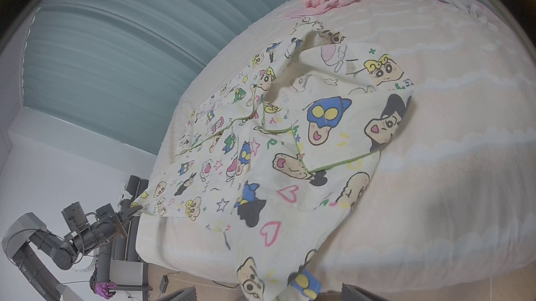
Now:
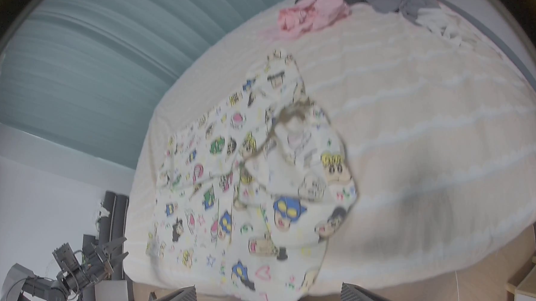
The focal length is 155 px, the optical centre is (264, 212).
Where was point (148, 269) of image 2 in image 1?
[153, 244]
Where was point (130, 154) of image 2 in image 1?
[155, 142]
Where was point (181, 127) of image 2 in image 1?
[203, 100]
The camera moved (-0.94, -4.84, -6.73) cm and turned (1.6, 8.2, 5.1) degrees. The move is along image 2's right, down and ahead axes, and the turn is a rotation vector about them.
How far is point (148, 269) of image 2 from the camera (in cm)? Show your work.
Match in image 1: (153, 244)
Lens distortion: too large to triangulate
Depth ≈ 46.4 cm
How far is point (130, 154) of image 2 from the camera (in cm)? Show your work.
Match in image 1: (155, 142)
Lens distortion: too large to triangulate
Depth ≈ 167.9 cm
